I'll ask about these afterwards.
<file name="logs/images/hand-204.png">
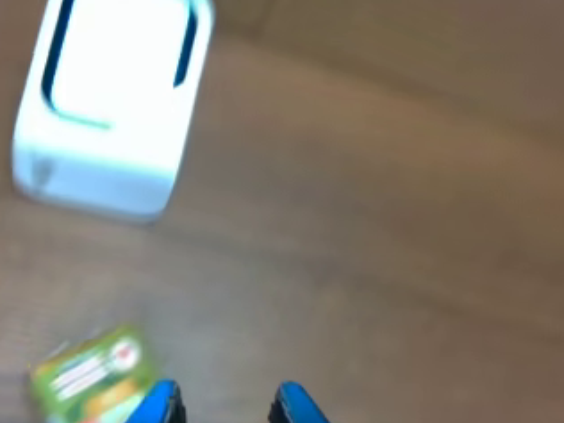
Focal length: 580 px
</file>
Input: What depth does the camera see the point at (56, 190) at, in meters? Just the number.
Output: 0.33
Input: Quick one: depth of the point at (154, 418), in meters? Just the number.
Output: 0.08
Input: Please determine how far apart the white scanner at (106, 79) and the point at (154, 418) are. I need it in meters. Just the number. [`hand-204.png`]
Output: 0.26
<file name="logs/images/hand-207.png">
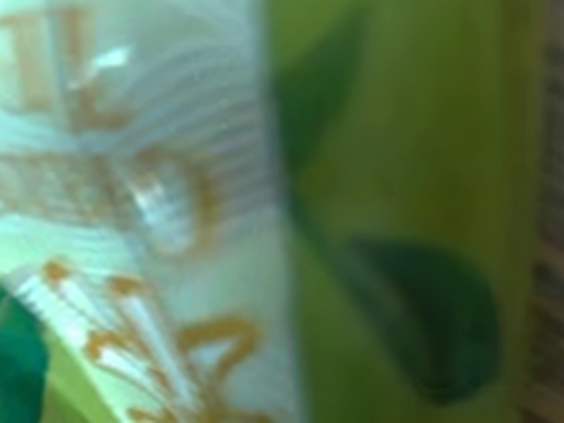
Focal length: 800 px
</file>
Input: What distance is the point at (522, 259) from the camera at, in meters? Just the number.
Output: 0.09
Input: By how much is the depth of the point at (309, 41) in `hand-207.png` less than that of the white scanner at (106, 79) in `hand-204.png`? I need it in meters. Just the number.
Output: 0.23
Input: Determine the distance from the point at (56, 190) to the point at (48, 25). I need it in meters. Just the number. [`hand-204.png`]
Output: 0.09
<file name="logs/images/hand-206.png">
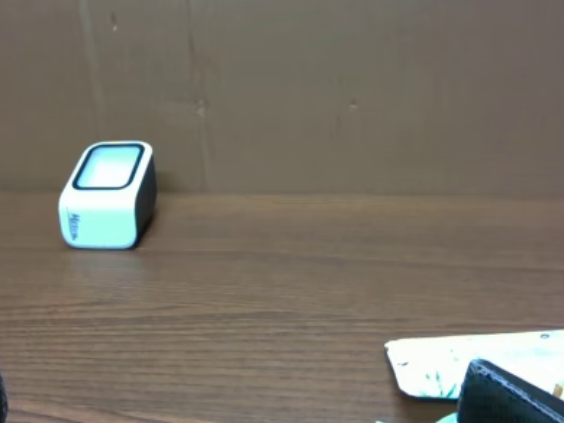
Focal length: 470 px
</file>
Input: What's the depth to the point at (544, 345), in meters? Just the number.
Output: 0.33
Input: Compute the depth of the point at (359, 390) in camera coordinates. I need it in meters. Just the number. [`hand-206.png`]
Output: 0.33
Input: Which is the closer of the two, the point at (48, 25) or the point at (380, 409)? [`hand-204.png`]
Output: point at (48, 25)
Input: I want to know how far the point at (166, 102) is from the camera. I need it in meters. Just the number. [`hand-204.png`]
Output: 0.31
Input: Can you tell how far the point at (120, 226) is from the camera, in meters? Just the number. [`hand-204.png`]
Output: 0.35
